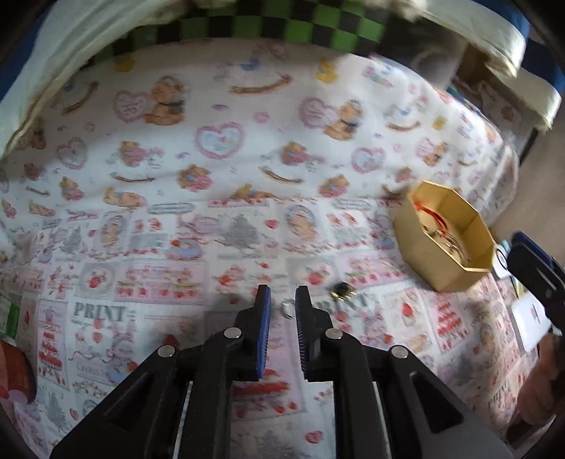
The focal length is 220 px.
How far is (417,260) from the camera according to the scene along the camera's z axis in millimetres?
168

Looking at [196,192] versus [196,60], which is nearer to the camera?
[196,60]

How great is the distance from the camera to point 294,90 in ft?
0.40

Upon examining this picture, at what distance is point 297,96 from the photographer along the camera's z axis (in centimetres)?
12.4

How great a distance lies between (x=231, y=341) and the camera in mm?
76

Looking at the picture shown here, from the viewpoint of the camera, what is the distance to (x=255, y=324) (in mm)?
88

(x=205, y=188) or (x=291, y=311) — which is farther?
(x=205, y=188)

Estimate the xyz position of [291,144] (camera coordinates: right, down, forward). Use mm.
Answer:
(8, -71, 158)

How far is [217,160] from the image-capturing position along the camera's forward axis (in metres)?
0.16

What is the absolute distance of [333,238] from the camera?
0.18 metres

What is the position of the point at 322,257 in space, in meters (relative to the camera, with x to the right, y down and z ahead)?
(0.033, 0.017, 0.169)

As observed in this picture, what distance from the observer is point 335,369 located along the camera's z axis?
2.54 inches

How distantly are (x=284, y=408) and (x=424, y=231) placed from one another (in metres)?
0.17

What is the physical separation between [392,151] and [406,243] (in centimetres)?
8.8

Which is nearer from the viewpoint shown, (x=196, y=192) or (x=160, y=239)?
(x=160, y=239)

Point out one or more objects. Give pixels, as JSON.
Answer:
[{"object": "small silver ring", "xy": [288, 309]}]

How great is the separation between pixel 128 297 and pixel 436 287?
0.25 metres

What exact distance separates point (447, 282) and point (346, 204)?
0.13 m
